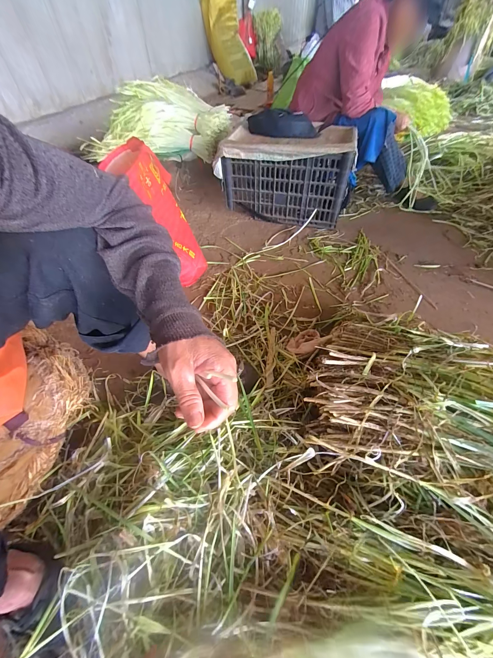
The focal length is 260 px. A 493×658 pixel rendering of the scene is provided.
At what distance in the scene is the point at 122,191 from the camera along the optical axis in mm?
304

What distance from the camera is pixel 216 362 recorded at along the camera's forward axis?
0.788 ft

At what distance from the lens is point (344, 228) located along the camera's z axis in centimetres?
112.7

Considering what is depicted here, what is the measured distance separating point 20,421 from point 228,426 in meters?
0.352

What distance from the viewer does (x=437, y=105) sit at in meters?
1.916

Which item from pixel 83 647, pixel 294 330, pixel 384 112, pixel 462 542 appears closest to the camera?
pixel 83 647

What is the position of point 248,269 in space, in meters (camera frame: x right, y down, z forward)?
(0.006, -0.216, 0.955)

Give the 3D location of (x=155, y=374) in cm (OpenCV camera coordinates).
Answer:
(-21.0, 10.6, 60.2)

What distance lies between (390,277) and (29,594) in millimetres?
1141

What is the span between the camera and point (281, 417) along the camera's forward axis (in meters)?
0.568

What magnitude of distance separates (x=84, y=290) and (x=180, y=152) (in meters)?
1.227

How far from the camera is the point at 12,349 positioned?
0.471 metres

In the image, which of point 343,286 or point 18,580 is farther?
point 343,286

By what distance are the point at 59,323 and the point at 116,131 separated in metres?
0.965

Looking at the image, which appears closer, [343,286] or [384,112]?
[343,286]

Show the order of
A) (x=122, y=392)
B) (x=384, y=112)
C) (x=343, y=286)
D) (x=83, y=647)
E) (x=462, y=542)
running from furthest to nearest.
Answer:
(x=384, y=112)
(x=343, y=286)
(x=122, y=392)
(x=462, y=542)
(x=83, y=647)

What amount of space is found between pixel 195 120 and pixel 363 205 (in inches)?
33.95

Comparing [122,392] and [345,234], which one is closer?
[122,392]

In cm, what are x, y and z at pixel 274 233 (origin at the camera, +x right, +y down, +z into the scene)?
(12.0, -40.4, 110.6)

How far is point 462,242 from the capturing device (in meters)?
1.065

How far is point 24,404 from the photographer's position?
1.436 ft

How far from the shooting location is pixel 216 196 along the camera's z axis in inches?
51.39

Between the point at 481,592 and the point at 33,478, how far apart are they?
700mm
